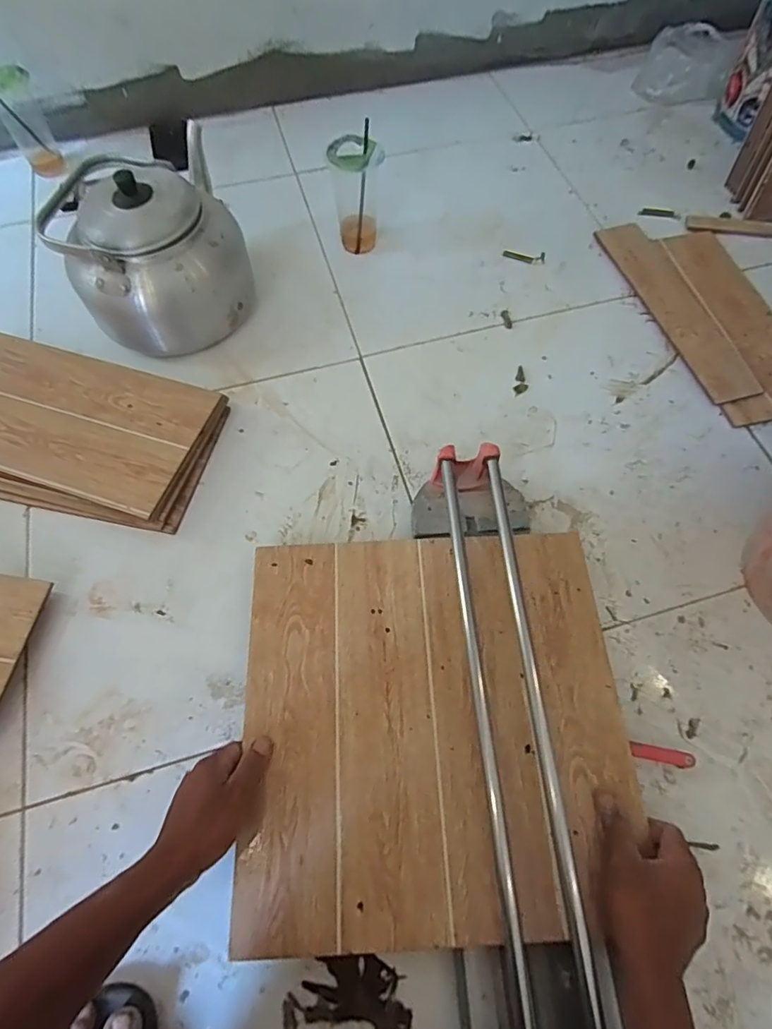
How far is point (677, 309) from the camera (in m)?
0.843
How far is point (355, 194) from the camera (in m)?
0.840
